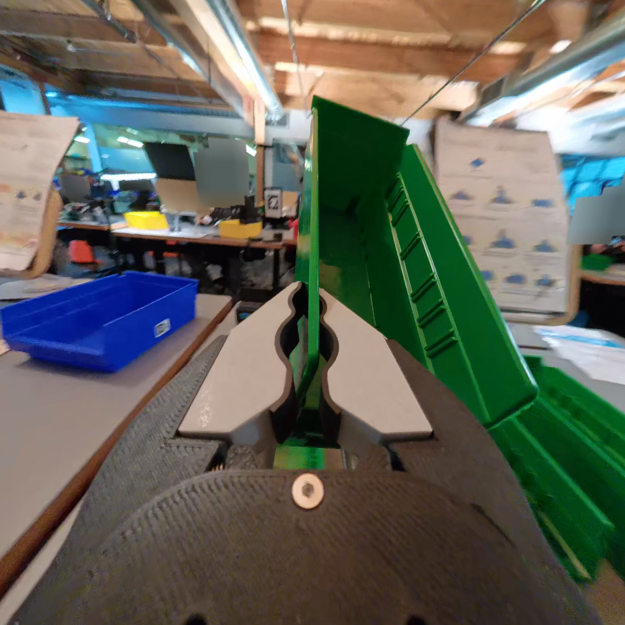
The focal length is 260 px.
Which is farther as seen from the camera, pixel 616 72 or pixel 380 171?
pixel 616 72

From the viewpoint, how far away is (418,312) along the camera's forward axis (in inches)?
8.30

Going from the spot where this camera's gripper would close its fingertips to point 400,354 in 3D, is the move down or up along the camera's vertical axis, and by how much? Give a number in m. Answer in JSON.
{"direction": "down", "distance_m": 0.029}

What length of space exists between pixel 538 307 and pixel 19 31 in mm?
7952

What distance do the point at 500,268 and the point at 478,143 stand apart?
306 millimetres

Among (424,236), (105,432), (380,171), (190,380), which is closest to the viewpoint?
(190,380)

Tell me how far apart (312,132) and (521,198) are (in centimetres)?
57.9

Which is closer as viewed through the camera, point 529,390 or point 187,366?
point 187,366

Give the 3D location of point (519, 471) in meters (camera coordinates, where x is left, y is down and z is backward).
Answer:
(-0.239, 0.184, -0.302)

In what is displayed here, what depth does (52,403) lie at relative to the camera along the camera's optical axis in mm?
405

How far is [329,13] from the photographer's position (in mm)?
3302

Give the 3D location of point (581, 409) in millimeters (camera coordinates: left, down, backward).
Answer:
(-405, 146, -395)

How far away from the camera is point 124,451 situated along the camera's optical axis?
0.198ft

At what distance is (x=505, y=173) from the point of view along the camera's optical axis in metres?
0.59

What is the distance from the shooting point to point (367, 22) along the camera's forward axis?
3.34 metres

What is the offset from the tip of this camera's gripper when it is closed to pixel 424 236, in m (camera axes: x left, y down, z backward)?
(-0.095, -0.050, -0.070)

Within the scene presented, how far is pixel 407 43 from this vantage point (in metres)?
4.23

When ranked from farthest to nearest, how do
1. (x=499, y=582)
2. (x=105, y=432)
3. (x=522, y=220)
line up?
(x=522, y=220) → (x=105, y=432) → (x=499, y=582)

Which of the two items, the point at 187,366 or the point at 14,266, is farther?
the point at 14,266

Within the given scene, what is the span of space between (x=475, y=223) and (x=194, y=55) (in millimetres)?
4576

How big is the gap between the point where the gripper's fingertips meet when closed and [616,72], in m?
7.32

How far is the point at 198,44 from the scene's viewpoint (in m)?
3.48

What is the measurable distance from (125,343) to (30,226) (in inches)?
19.14

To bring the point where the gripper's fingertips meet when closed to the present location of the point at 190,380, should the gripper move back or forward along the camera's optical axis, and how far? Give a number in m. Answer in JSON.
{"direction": "back", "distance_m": 0.074}

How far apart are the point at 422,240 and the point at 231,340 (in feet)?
0.62

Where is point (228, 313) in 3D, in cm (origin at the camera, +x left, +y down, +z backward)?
(26.5, 0.4, -83.1)

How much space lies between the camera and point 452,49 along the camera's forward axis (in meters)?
4.29
